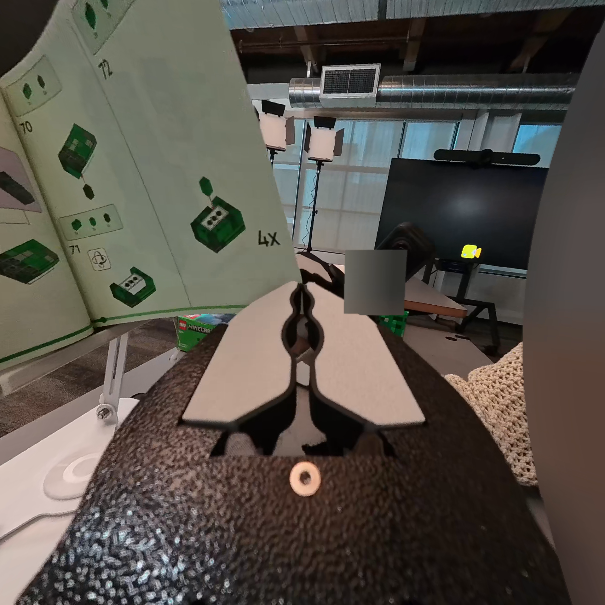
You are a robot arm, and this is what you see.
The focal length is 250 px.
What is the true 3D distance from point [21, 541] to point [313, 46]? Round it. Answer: Close to 4.43 m.
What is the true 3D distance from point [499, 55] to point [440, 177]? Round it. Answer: Close to 1.84 m.
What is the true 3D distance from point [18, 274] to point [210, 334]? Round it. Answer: Close to 0.15 m.
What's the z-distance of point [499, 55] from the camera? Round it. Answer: The depth is 2.96 m.
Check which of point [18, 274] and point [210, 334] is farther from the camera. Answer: The farther one is point [18, 274].
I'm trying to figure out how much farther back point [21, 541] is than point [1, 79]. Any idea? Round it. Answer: About 0.04 m further away.
